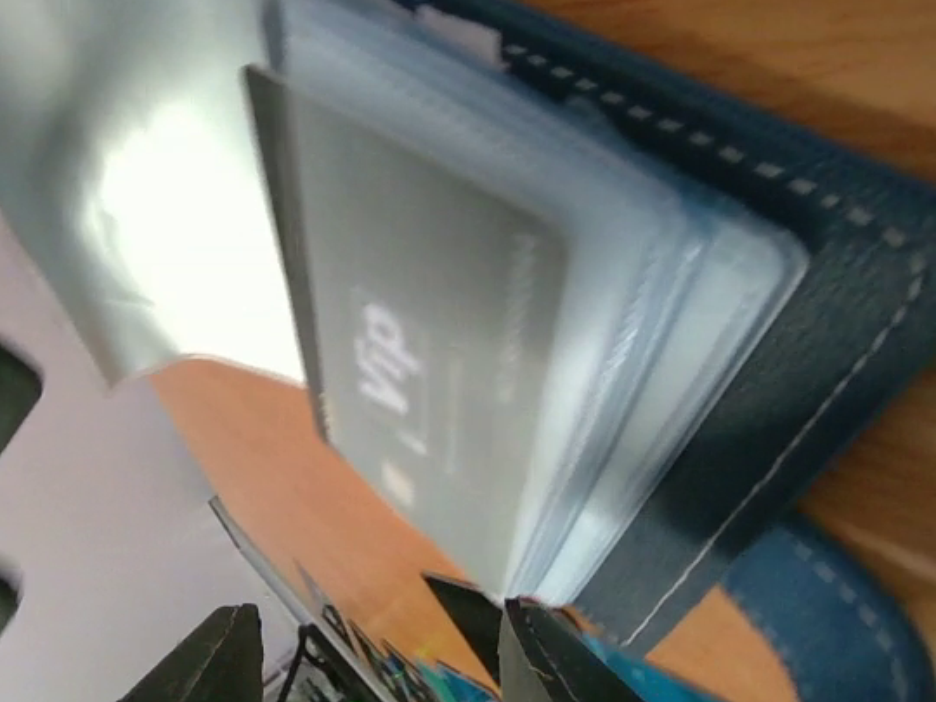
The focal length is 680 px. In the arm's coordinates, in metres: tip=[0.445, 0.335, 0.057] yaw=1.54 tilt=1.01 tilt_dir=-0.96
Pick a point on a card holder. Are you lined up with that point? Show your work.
Card holder: at (853, 333)
Where the gripper would land if it went straight down: (524, 524)
Error right in the image: about 0.016 m
Error up in the image: about 0.053 m
Image right, in the arm's axes = (cos(yaw), sin(yaw)) = (cos(1.54), sin(1.54)) = (0.031, 1.000)
Image up, in the arm's axes = (-sin(yaw), cos(yaw)) = (-1.000, 0.031)
Move = error right * image right + error up * image up = 0.016 * (0.031, 1.000) + 0.053 * (-1.000, 0.031) = (-0.053, 0.018) m
Target = tip + move = (0.445, 0.335) + (-0.053, 0.018) = (0.392, 0.353) m
Distance to move = sqrt((-0.053)^2 + 0.018^2) = 0.056 m
Lined up (within 0.02 m)? 0.056 >= 0.02, so no
